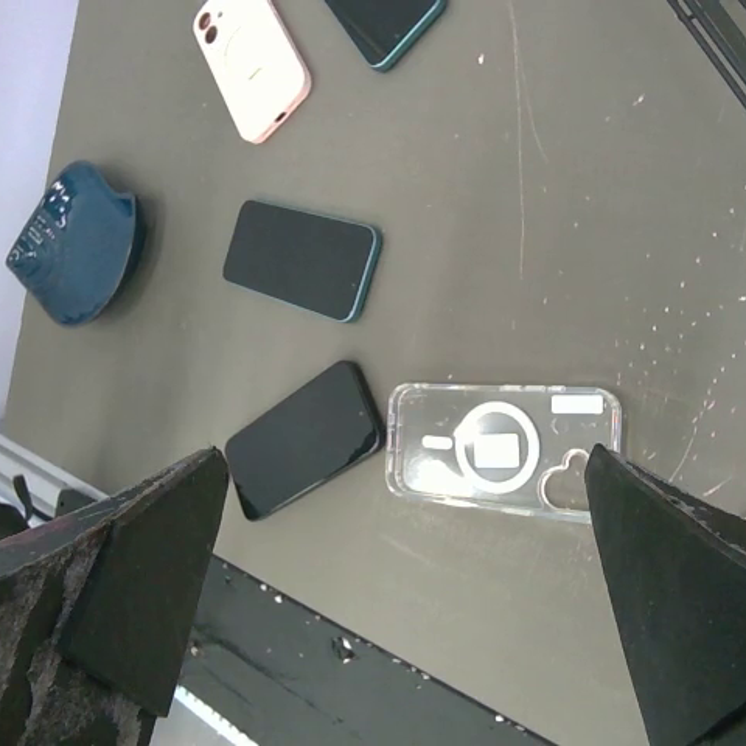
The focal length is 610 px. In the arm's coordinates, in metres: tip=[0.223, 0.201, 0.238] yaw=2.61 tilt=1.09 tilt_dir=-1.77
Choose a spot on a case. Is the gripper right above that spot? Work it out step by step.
Case: pixel (505, 449)
Going straight down, the gripper lands at: (617, 457)
Error right in the image ≈ -0.067 m
Error up in the image ≈ 0.005 m
Image right, in the arm's axes = (cos(yaw), sin(yaw)) = (cos(2.61), sin(2.61)) = (-0.862, 0.507)
Image up, in the arm's axes = (-sin(yaw), cos(yaw)) = (-0.507, -0.862)
Move = error right × image right + error up × image up = -0.067 × (-0.862, 0.507) + 0.005 × (-0.507, -0.862) = (0.055, -0.038) m
Goal = tip + move = (0.223, 0.201) + (0.055, -0.038) = (0.278, 0.163) m
Distance to move = √(0.055² + (-0.038)²) = 0.067 m
Lined up (within 0.02 m)? 0.067 ≥ 0.02, so no
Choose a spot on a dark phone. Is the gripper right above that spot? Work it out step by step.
Dark phone: pixel (384, 27)
Going straight down, the gripper lands at: (617, 457)
Error right in the image ≈ -0.148 m
Error up in the image ≈ 0.304 m
Image right, in the arm's axes = (cos(yaw), sin(yaw)) = (cos(2.61), sin(2.61)) = (-0.862, 0.507)
Image up, in the arm's axes = (-sin(yaw), cos(yaw)) = (-0.507, -0.862)
Move = error right × image right + error up × image up = -0.148 × (-0.862, 0.507) + 0.304 × (-0.507, -0.862) = (-0.027, -0.337) m
Goal = tip + move = (0.223, 0.201) + (-0.027, -0.337) = (0.196, -0.136) m
Distance to move = √((-0.027)² + (-0.337)²) = 0.338 m
Lined up (within 0.02 m)? 0.338 ≥ 0.02, so no
